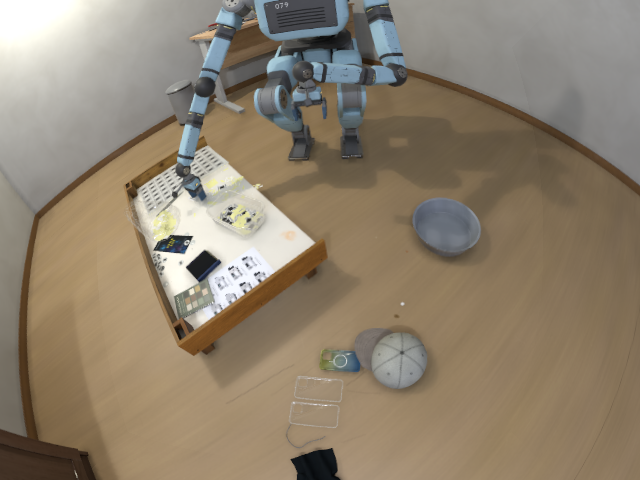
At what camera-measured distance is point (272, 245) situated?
109.5 centimetres

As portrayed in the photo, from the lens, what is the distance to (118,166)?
6.624 feet

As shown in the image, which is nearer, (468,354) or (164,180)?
(468,354)

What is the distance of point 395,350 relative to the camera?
0.785 m

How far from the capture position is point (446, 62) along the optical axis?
1966 mm

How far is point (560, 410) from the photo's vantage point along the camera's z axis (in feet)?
1.984

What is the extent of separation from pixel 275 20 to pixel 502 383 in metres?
1.608

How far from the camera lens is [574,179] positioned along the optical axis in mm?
1264

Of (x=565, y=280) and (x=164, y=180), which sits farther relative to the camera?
(x=164, y=180)

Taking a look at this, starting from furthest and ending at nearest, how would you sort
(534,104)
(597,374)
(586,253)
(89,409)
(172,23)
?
1. (172,23)
2. (534,104)
3. (586,253)
4. (89,409)
5. (597,374)

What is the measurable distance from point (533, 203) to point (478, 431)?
1.138m

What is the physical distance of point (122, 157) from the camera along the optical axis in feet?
6.953

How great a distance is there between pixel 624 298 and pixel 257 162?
7.054 ft

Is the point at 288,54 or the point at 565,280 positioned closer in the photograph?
the point at 565,280

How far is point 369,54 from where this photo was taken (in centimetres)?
256.2

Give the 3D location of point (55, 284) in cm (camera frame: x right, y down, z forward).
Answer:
(-170.2, 28.6, 125.4)

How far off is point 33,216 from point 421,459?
3350 mm

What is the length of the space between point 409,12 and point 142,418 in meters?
3.251

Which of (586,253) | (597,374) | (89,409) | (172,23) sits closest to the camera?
(597,374)

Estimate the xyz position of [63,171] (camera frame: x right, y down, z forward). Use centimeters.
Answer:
(-237.5, -63.4, 182.2)

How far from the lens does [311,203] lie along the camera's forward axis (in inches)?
53.55

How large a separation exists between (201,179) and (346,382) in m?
1.247

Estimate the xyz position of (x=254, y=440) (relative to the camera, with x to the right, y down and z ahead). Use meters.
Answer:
(-0.208, 0.638, 0.733)
